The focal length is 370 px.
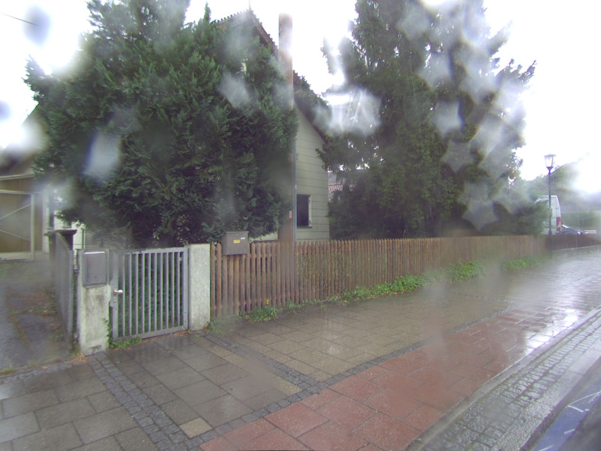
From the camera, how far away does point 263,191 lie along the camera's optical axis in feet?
18.7

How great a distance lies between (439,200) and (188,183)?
760 cm

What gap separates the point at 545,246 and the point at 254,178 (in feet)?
47.9

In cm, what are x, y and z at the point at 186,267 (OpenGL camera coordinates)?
(-146, -51, -470)

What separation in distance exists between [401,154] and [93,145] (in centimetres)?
786

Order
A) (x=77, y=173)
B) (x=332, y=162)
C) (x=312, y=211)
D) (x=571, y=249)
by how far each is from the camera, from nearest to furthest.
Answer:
1. (x=77, y=173)
2. (x=332, y=162)
3. (x=312, y=211)
4. (x=571, y=249)

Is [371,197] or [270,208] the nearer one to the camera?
[270,208]

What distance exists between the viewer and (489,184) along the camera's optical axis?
10.6m

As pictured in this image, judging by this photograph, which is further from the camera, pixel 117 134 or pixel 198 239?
pixel 198 239

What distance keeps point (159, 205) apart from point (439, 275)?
6.77 m

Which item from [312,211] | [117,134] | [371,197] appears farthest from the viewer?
[312,211]

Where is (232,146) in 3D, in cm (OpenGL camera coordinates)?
(-94, 105, -510)

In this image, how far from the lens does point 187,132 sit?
14.9 ft

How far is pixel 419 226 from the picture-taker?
11.8m

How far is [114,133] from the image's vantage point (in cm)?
442

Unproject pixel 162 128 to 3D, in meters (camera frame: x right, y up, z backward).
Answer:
(-1.70, 1.15, -4.48)

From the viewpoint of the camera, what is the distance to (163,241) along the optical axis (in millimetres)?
5672

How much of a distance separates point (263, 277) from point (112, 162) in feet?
10.6

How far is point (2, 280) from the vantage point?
22.3ft

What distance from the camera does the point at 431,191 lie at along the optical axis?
9.85m

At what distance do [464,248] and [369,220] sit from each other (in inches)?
220

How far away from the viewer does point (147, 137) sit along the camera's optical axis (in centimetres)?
441
